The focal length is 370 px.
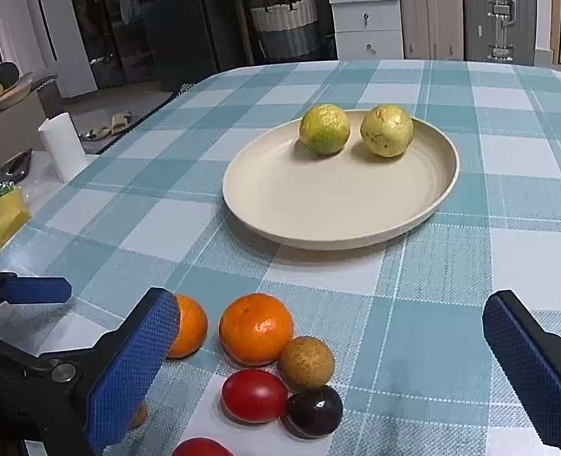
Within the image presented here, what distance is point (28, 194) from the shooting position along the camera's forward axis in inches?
27.34

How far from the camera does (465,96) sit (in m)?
0.41

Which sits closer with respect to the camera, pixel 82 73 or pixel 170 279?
pixel 170 279

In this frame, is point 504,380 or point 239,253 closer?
point 504,380

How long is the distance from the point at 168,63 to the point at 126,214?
2118 mm

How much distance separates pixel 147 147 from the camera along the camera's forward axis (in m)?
0.48

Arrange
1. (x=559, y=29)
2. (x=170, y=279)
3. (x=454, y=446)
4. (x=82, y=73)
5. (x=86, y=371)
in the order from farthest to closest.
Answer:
(x=82, y=73) > (x=559, y=29) > (x=170, y=279) > (x=454, y=446) > (x=86, y=371)

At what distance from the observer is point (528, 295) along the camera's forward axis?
7.42 inches

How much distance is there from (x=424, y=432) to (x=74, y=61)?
3368mm

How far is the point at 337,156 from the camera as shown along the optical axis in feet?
1.14

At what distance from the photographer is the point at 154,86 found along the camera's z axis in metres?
2.46

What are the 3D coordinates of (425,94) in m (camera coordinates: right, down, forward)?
(0.189, -0.175, 0.436)

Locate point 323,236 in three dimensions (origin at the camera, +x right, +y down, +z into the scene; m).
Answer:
(0.031, 0.006, 0.270)

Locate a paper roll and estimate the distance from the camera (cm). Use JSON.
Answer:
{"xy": [60, 142], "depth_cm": 63.0}

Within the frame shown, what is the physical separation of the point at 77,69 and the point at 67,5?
1.898 ft

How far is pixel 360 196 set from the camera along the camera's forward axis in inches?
11.63

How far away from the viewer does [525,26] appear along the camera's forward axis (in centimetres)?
118.5

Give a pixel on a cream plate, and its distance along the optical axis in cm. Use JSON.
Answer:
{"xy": [314, 209], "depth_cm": 29.6}

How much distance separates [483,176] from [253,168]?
0.21 meters

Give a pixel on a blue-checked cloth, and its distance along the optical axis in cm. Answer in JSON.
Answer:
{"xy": [525, 197], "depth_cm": 25.2}
